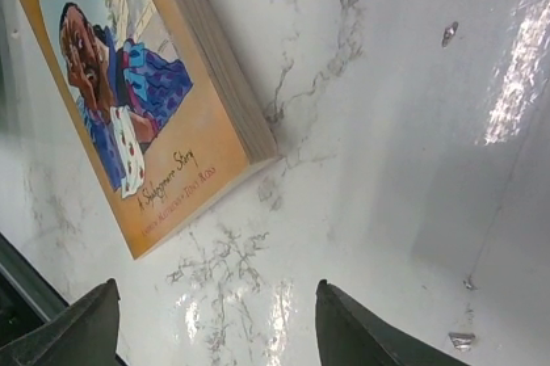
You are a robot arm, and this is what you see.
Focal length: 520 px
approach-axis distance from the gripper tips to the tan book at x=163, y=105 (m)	0.09
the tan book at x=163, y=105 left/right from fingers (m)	left by 0.02
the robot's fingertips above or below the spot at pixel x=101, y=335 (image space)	above
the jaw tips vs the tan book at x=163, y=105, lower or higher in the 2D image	lower
